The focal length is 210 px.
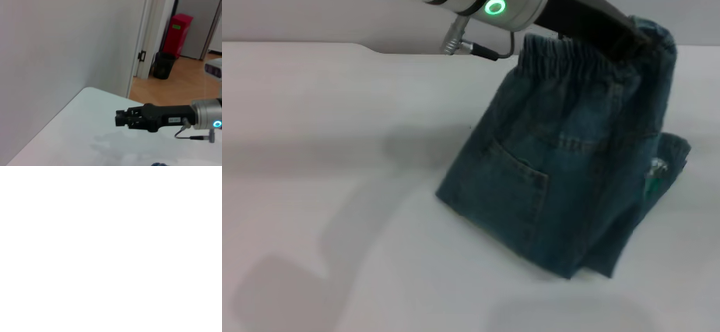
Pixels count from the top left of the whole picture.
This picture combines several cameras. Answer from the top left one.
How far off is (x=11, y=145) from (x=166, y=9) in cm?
194.4

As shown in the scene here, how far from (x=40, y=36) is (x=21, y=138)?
0.226 meters

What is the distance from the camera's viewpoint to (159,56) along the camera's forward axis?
2302 mm

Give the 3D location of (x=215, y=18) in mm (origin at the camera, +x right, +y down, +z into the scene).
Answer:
(1266, -786, 2534)

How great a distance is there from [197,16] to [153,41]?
0.885 m

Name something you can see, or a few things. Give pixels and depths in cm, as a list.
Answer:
- wooden floor (173, 87): 222.1 cm
- plain white wall (63, 52): 51.8 cm
- dark bin (163, 65): 222.6 cm
- red cabinet (180, 34): 238.0 cm

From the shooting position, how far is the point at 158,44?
7.376 feet

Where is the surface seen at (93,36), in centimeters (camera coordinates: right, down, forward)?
(-4.6, -15.0, 66.2)

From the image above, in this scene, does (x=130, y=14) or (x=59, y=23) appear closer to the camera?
(x=59, y=23)

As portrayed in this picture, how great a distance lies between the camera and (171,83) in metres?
2.286

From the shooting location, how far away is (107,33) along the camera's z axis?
0.766 meters

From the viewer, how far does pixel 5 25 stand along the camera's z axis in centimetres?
33.6

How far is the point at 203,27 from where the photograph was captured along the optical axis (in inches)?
102.96

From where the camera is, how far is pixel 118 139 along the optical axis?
53.8 cm

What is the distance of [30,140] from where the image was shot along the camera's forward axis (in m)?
0.506

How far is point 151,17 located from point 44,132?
1.720m

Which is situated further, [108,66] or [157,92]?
[157,92]

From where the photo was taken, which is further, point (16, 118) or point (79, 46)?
point (79, 46)
